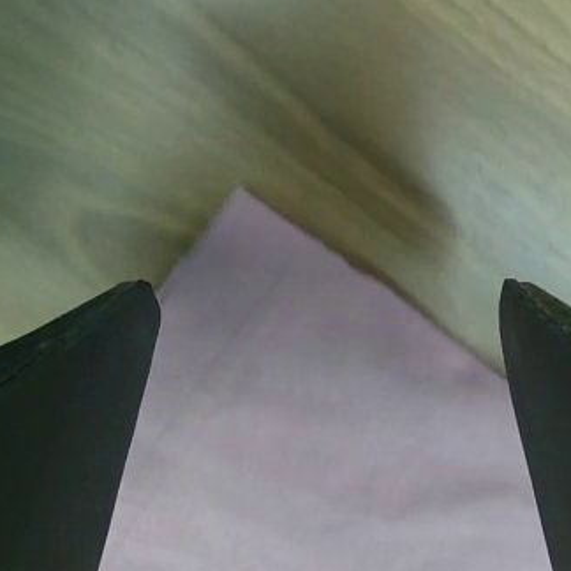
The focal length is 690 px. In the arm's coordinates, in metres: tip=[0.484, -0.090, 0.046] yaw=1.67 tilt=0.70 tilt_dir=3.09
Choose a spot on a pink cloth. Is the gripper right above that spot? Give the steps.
Pink cloth: at (326, 480)
Where the gripper would land: (318, 266)
Offset right in the image ~ 0.002 m
Offset up in the image ~ -0.062 m
Image right, in the arm's axes = (cos(yaw), sin(yaw)) = (cos(1.67), sin(1.67)) = (-0.099, 0.995)
Image up, in the arm's axes = (-sin(yaw), cos(yaw)) = (-0.995, -0.099)
Move = offset right * image right + offset up * image up = 0.002 * (-0.099, 0.995) + (-0.062) * (-0.995, -0.099) = (0.061, 0.008) m
Goal = tip + move = (0.484, -0.090) + (0.061, 0.008) = (0.545, -0.082) m
Distance to move = sqrt(0.061**2 + 0.008**2) = 0.062 m
Lined up (within 0.02 m)? 0.062 >= 0.02, so no
